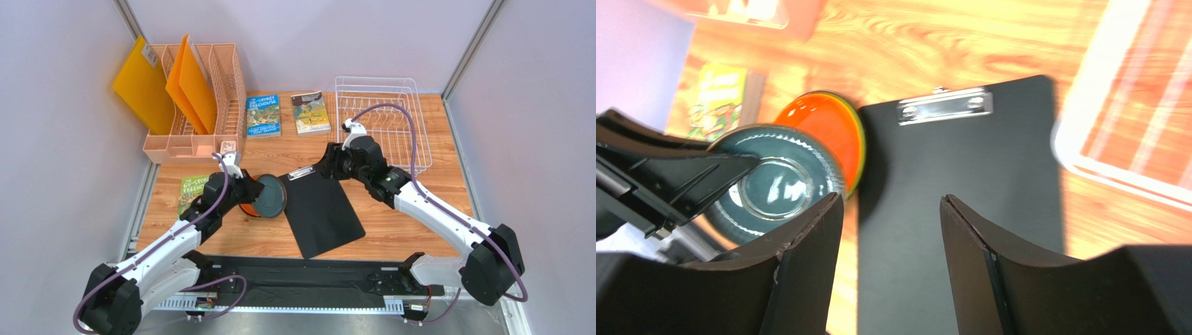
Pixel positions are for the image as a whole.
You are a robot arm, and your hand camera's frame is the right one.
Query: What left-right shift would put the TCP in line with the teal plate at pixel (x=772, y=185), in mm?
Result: About 109 mm left, I think.
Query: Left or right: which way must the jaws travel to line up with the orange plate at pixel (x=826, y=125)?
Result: Left, no doubt.
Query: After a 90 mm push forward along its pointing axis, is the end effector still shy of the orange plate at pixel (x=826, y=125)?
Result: yep
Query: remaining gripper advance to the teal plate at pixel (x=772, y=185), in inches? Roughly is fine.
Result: Looks like 3 in.
